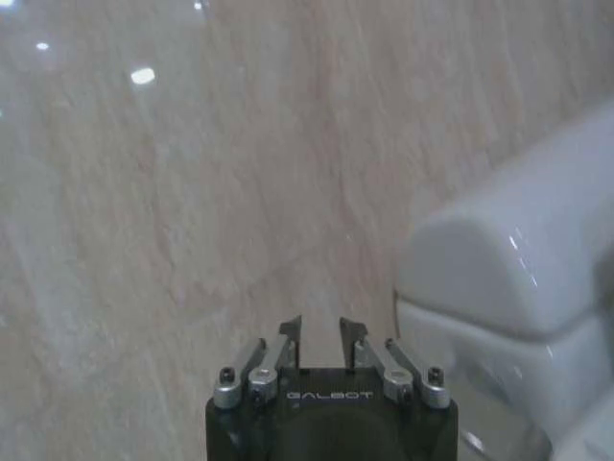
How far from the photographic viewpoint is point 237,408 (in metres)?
0.117

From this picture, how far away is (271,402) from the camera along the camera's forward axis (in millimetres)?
120

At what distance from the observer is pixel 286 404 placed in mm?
118

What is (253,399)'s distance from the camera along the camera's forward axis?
11.9 centimetres

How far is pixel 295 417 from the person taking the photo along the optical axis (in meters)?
0.113
